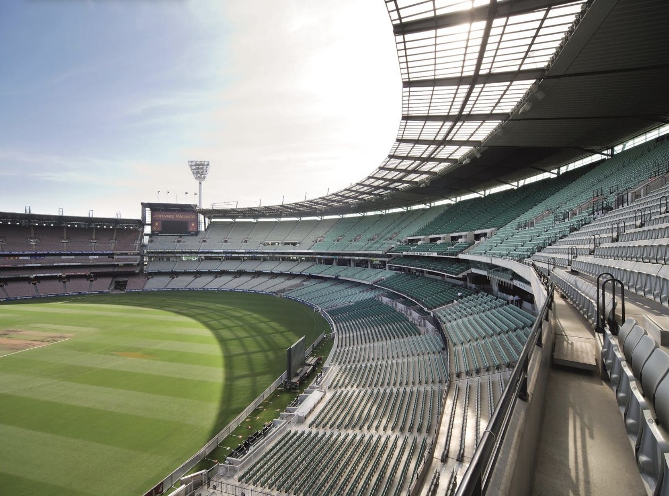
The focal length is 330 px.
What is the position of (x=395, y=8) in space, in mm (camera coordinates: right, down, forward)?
(2092, -8195, 11438)

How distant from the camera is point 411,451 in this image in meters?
10.8

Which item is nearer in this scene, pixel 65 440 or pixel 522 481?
pixel 522 481

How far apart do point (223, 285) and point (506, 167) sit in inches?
1798

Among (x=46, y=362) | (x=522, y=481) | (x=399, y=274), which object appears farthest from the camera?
(x=399, y=274)

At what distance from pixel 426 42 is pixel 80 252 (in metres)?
64.0

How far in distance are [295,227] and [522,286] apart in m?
52.1

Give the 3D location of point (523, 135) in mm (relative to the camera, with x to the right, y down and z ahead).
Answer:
(11589, -6862, 20406)

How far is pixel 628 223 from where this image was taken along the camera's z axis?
1153 centimetres

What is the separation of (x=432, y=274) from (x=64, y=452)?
1201 inches

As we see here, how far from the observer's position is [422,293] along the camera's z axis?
94.7 feet

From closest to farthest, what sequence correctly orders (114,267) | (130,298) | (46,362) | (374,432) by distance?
(374,432), (46,362), (130,298), (114,267)

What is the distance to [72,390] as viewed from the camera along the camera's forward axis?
18.1 m

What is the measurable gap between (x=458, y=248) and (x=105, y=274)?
57.2 meters

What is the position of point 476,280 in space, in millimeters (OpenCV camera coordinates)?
(12005, 2715, 28094)

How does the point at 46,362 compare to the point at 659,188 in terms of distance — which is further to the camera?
the point at 46,362

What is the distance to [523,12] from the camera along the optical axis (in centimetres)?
1073

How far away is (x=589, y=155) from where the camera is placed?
26.5 m

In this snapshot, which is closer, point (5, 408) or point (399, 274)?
point (5, 408)

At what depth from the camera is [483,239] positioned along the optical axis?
91.0 ft

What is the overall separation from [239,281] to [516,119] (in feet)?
161

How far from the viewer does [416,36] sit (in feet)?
41.6

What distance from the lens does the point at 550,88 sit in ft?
47.3
